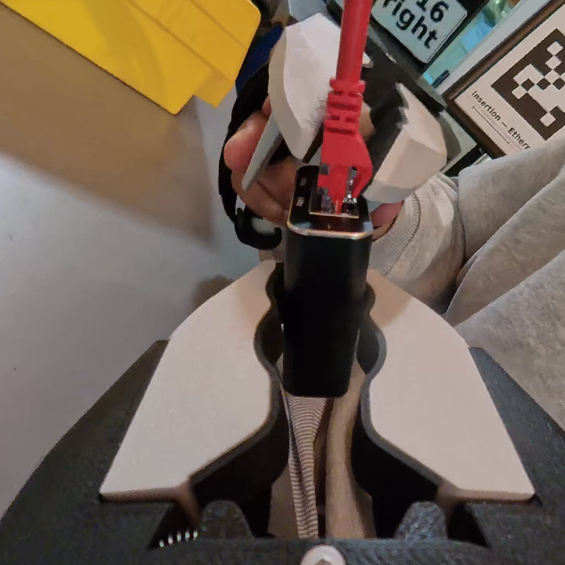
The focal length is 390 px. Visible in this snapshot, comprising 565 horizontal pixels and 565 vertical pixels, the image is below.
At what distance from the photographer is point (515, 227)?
290 millimetres

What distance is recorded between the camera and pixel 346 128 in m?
0.091

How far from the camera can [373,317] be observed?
0.100 m

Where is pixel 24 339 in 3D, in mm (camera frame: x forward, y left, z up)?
(145, 86, -20)

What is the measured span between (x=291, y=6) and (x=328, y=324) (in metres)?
0.110

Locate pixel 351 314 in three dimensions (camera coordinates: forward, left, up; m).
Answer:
(0.105, -0.019, -0.009)

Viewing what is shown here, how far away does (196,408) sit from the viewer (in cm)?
7.9

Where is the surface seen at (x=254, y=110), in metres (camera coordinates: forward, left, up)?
(0.185, 0.010, 0.077)

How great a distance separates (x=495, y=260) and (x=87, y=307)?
0.919ft

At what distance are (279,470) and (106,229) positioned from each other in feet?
0.536

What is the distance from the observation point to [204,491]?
64 mm

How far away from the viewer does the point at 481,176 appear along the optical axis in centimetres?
34.7

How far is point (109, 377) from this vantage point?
0.511 feet

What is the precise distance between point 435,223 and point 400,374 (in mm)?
271

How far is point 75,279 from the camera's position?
17.5 cm

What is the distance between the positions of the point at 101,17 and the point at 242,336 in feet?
0.900

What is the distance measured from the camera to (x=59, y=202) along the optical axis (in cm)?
19.6

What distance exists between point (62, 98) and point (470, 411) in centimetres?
27.1
